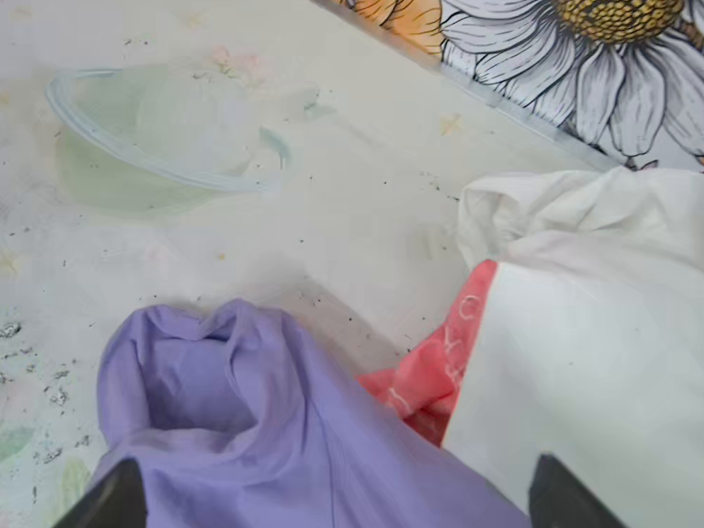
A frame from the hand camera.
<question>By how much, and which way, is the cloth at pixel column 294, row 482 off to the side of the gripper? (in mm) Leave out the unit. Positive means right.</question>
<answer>-20</answer>
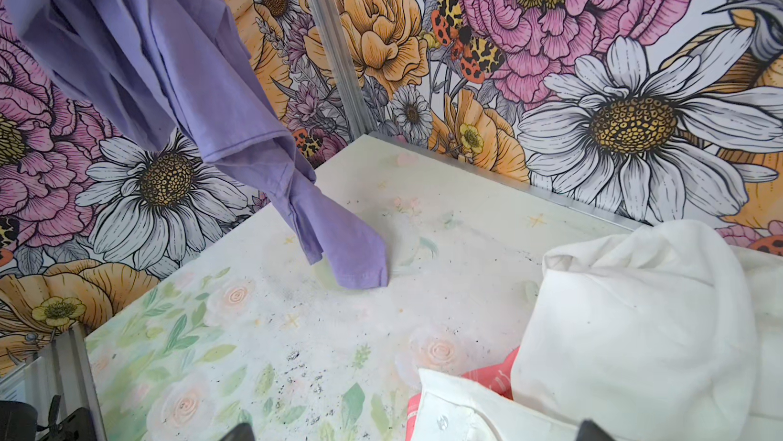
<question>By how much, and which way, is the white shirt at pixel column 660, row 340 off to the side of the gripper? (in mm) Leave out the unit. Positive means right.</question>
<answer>+187</answer>
